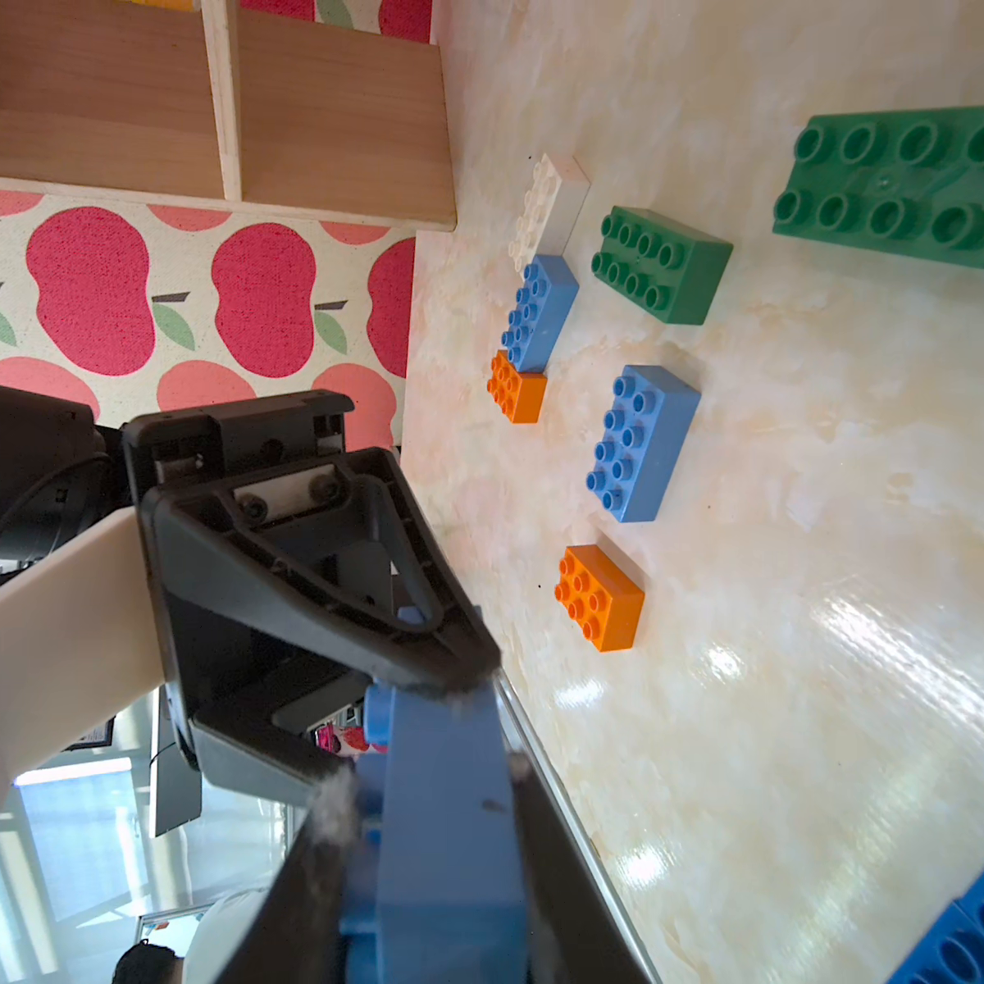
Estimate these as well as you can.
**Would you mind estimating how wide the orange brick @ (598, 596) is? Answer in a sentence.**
Side to side, the width of the orange brick @ (598, 596) is about 3.6 cm.

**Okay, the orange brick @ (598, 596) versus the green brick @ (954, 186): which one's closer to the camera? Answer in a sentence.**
Of the orange brick @ (598, 596) and the green brick @ (954, 186), the one in front from the camera's view is the green brick.

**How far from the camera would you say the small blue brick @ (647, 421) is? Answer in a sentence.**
The distance between the lens and the small blue brick @ (647, 421) is 24.1 cm.

